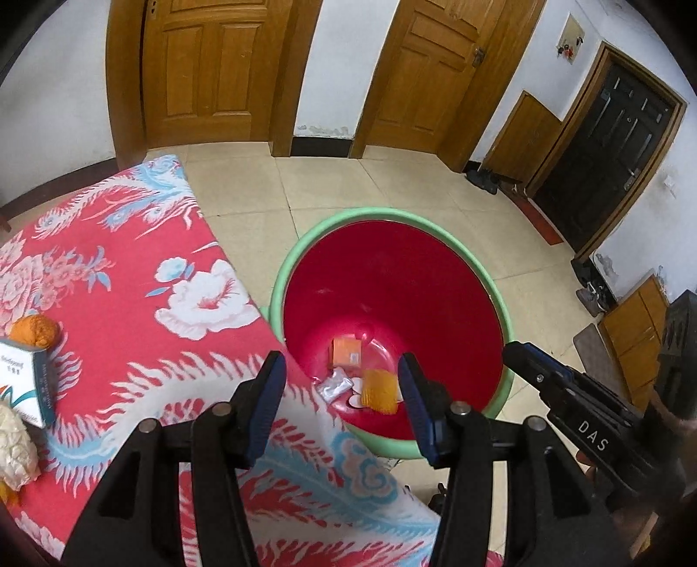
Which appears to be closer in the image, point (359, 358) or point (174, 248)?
point (174, 248)

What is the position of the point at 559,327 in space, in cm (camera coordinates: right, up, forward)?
(114.6, -21.0, 109.1)

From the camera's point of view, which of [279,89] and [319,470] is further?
[279,89]

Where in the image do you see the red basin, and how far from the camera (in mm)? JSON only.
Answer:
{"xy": [392, 279], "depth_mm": 365}

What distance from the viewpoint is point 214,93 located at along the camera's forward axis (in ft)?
3.399

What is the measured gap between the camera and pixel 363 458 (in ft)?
0.416

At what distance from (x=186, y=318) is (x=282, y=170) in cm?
126.8

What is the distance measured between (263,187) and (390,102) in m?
1.026

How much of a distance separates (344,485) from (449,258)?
0.867 ft

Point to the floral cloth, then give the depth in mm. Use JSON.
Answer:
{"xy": [131, 279], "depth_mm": 153}

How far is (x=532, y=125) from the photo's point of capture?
1469 millimetres

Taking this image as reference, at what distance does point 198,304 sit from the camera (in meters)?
0.158

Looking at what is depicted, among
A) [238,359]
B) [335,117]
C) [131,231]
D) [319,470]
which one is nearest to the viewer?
[319,470]

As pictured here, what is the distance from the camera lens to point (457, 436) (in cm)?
6.6

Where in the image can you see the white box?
(26,384)

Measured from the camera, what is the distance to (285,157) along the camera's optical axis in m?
1.318

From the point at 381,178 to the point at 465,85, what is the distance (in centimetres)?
106.6

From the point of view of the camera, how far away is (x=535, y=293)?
118.9 cm

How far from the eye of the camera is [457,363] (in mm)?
311

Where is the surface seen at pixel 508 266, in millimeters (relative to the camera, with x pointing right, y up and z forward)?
(874, 120, 1250)
